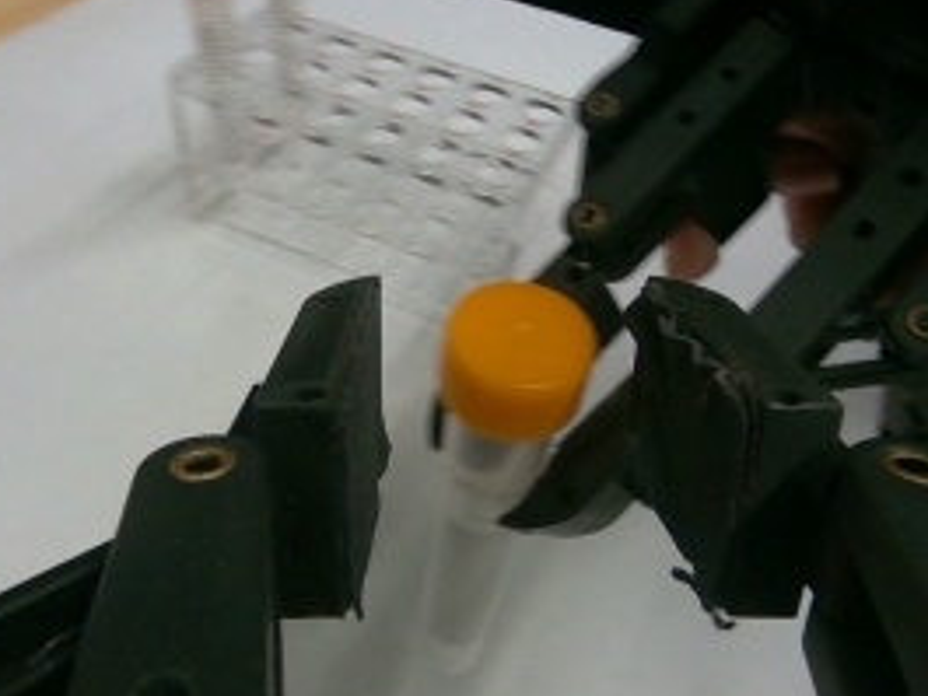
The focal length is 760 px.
How wide do my fingers need to spread to hold the orange cap at pixel x=520, y=334, in inches?
0.8 inches
